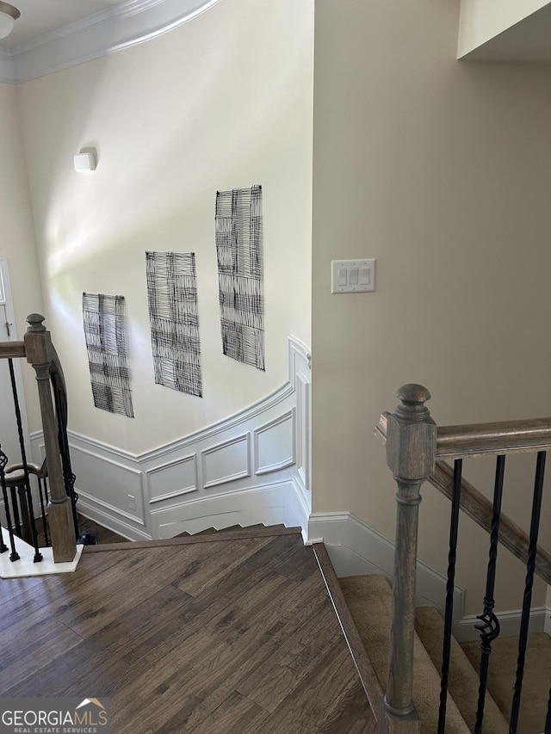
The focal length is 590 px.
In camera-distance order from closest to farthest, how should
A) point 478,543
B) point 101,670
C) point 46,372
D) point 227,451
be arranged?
point 101,670 < point 46,372 < point 478,543 < point 227,451

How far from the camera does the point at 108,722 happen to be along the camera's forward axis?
1706mm

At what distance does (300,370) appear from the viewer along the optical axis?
2.63 m

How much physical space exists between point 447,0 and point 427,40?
142mm

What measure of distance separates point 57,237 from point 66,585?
10.6ft

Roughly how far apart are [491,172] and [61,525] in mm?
2199

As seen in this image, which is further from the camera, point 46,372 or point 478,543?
point 478,543

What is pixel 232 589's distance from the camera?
7.49ft

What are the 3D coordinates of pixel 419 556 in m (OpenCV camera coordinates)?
(0.65, 0.85, 2.66)

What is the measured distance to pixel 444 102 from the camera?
2189 millimetres

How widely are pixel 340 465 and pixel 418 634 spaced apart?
2.59ft

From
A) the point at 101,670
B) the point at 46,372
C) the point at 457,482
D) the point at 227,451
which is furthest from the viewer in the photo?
the point at 227,451

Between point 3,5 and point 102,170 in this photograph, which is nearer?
point 3,5

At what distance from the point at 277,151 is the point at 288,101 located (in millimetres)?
259

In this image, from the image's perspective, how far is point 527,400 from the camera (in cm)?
254

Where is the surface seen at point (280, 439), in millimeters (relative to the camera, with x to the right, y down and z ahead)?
(25, 375, 3074)

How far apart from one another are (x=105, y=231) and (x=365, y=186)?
2.64 meters

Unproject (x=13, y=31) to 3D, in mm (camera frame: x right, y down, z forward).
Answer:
(-1862, -2385, 4207)

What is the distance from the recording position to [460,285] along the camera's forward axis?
93.2 inches

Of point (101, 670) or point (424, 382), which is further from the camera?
point (424, 382)

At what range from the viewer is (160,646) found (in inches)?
78.5

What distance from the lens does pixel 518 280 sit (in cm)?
240

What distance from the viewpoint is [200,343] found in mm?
3750
